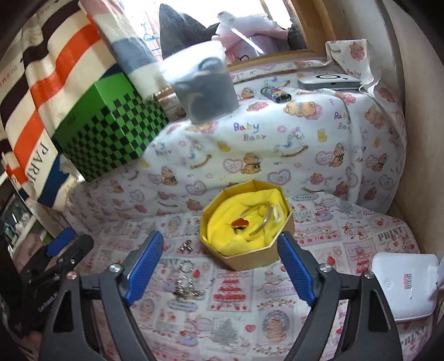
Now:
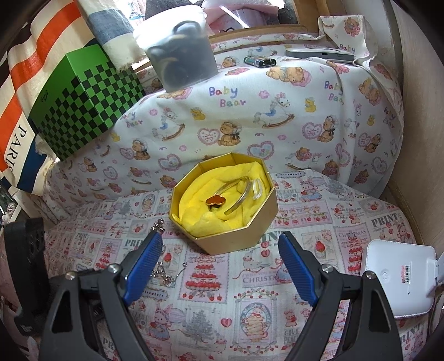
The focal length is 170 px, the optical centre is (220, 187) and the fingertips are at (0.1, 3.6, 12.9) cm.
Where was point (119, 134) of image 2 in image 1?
[148, 161]
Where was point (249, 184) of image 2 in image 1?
[270, 209]
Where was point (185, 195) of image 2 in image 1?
[212, 218]
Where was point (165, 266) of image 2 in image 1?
[194, 281]
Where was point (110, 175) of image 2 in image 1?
[137, 197]
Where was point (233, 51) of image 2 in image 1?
[250, 81]
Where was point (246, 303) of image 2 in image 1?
[268, 311]
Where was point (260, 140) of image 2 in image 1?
[279, 168]
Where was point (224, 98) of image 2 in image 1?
[247, 133]
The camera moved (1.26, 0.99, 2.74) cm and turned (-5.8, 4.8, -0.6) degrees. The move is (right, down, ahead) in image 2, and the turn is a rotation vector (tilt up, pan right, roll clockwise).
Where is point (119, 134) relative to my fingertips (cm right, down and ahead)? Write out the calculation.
Match in image 1: (148, 161)
Lens distortion: too large to triangulate
Estimated depth ≈ 20.4 cm
Right of the camera ≈ -14.5 cm
Down from the camera ≈ -7.5 cm
From the fingertips = (right, down, depth) - fingertips = (-14.5, -7.5, 20.4) - (0.1, 3.6, 12.9) = (-14.6, -11.1, 7.5) cm
Between the fingers? no
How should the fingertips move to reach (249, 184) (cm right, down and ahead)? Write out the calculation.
Match in image 1: (270, 209)
Lens distortion: small
Corrected for the turn = (270, 209) rotated by (5.8, -4.8, 0.6) degrees = (254, 192)
Disparity in y = 192 - 184 = 8 px, too small to triangulate
Estimated depth ≈ 17.5 cm
Right of the camera = (x - centre x) × depth / focal length = (249 - 220) × 17.5 / 170 = 3.0 cm
Down from the camera = (y - centre y) × depth / focal length = (184 - 187) × 17.5 / 170 = -0.3 cm
From the fingertips = (right, down, depth) - fingertips = (3.0, -0.3, 17.5) - (0.1, 3.6, 12.9) = (2.9, -3.9, 4.6) cm
Between the fingers? no
